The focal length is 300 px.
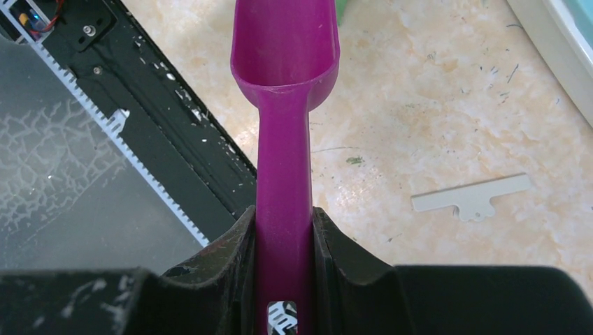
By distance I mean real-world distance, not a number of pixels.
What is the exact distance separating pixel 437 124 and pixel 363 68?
0.120 m

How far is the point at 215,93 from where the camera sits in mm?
404

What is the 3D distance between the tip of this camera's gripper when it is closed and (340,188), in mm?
272

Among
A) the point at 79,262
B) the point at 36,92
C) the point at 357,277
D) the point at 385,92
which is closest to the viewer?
the point at 357,277

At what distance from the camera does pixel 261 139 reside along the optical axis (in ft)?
0.435

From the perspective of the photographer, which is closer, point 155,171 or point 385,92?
point 385,92

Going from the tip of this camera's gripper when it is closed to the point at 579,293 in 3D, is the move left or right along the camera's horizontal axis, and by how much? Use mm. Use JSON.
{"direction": "right", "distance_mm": 35}

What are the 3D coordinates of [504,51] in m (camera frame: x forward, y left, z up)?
(0.366, -0.254, 0.145)

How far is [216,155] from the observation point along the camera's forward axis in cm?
41.6

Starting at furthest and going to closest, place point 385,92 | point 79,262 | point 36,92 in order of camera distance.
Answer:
point 79,262 → point 36,92 → point 385,92

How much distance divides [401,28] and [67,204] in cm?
52.5

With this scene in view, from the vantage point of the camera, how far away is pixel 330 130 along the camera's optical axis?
0.400m

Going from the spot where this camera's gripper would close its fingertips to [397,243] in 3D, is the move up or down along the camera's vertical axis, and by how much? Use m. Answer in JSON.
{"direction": "down", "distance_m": 0.082}

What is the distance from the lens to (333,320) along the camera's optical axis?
0.068 meters

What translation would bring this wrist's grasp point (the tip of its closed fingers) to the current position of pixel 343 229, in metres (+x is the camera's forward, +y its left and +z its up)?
(0.275, -0.070, -0.064)

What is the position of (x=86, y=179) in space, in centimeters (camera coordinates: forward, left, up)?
(43.3, 30.4, -1.4)

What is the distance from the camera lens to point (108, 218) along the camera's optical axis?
44.2 cm

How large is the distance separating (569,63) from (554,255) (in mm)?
253

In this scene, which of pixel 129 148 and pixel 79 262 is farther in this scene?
pixel 79 262

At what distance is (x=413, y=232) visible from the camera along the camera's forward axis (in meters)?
0.416

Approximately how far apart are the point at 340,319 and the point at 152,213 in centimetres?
43.7

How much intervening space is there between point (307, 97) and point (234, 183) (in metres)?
0.300

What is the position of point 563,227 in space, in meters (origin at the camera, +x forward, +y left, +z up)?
(0.398, -0.356, -0.078)

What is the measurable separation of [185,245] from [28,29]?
361mm

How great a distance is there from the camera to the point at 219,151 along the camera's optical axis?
0.415 m

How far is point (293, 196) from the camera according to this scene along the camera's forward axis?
12.1 centimetres
